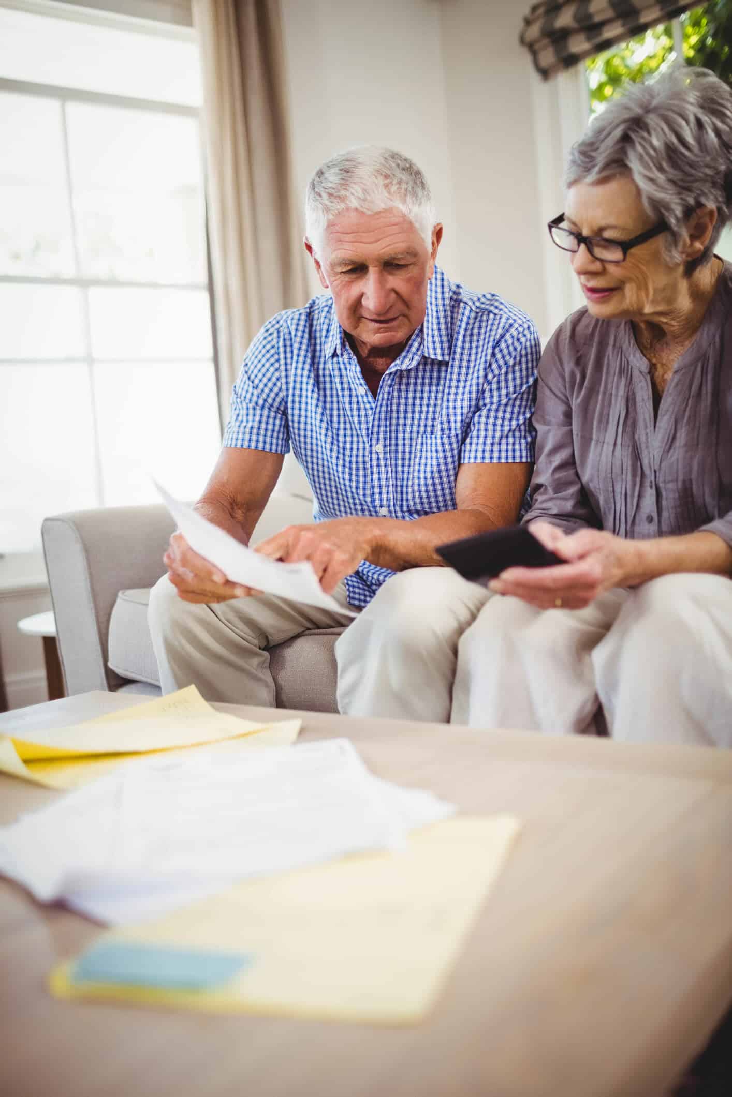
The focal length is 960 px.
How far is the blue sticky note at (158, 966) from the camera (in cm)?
45.8
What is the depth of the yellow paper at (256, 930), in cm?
49.2
